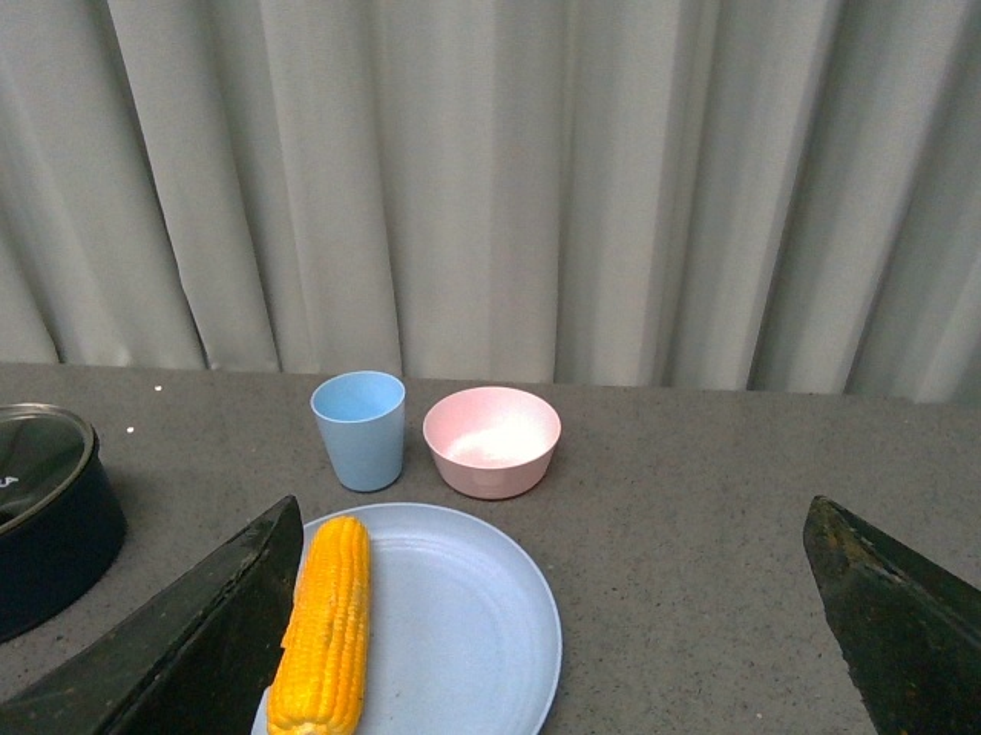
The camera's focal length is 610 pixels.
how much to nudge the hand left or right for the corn Left 10.0 centimetres.
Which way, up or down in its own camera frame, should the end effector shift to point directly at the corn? Down.
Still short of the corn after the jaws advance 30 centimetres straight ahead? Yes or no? No.
